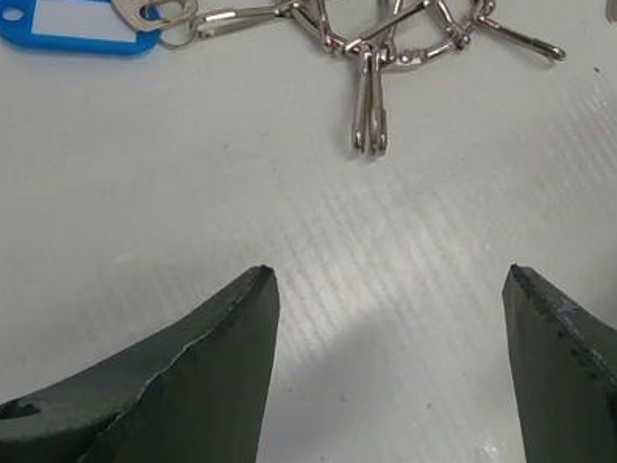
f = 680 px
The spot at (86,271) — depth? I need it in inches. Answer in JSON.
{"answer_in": 8.3}
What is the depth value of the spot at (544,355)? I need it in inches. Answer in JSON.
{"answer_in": 4.2}
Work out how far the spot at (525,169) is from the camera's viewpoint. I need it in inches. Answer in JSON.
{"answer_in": 9.1}
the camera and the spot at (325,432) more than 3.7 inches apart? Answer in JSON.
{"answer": true}
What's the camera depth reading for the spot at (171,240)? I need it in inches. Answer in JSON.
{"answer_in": 8.4}
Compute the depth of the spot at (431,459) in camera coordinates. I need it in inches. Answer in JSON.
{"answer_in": 8.4}
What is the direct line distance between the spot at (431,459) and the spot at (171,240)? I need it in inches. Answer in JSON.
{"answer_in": 4.2}
